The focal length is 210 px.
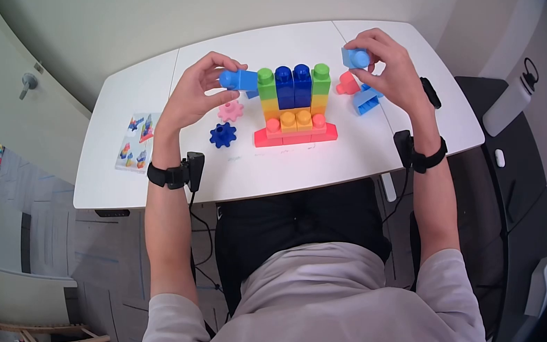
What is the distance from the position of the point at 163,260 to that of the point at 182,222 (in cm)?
7.9

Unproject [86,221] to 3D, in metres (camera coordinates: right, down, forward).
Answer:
(-1.583, 0.488, 1.274)

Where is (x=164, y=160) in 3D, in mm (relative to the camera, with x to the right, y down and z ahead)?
(-170, -14, 304)

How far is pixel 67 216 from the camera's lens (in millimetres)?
1273

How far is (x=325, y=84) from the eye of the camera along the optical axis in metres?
0.35

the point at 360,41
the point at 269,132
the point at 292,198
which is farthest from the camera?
the point at 292,198

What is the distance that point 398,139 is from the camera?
344 mm

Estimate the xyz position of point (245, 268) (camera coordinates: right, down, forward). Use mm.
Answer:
(-62, 235, 472)

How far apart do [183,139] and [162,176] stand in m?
0.23

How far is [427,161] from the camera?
0.29m

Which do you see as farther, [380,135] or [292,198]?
[292,198]

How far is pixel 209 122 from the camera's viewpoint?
523 millimetres

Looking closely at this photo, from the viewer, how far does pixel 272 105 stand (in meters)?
0.41

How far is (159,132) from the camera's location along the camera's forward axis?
0.961 feet

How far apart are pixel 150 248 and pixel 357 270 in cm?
38.8

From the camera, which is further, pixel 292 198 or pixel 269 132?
pixel 292 198

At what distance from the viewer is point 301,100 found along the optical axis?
0.39 m

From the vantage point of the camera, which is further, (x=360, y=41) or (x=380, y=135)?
(x=380, y=135)

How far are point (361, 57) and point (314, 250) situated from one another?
0.37 metres

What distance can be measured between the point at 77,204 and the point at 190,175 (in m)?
0.54

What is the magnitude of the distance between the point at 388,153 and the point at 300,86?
272 mm

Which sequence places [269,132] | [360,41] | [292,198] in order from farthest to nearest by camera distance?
[292,198] → [269,132] → [360,41]

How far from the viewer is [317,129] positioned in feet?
1.44
